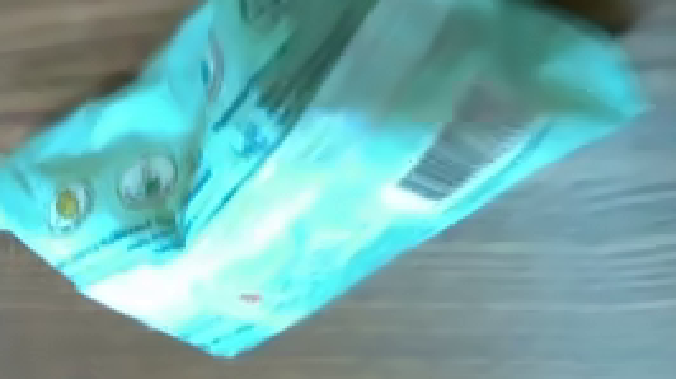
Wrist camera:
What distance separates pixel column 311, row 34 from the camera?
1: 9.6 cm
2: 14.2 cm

2

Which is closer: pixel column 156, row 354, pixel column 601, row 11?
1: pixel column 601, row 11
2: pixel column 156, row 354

1

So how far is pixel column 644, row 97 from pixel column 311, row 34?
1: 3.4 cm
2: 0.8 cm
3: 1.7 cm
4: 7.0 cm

4

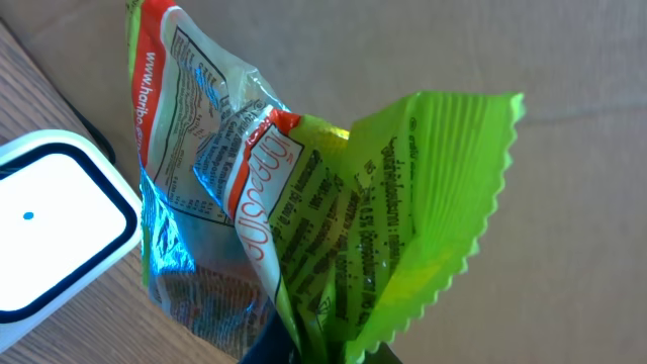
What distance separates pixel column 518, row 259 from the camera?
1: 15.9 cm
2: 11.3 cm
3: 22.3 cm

3

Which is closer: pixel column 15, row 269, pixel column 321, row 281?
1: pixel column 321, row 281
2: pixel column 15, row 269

1

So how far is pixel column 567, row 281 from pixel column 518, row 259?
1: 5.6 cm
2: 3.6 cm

2

